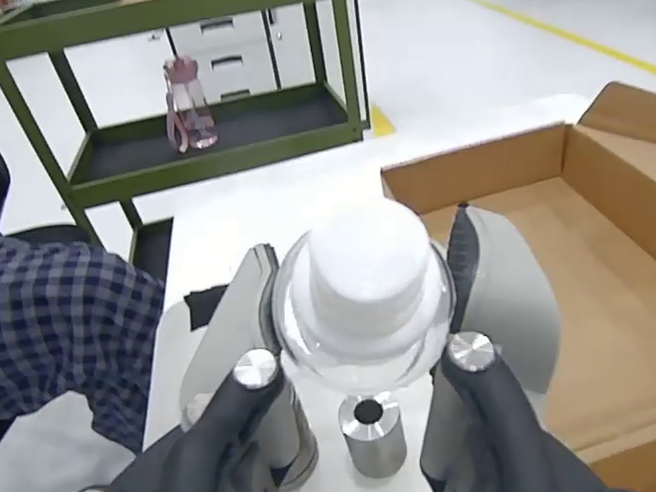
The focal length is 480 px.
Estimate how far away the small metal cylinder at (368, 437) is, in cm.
28.8
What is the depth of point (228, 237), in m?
0.55
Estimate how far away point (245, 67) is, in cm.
190.9
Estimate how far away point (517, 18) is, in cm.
328.2
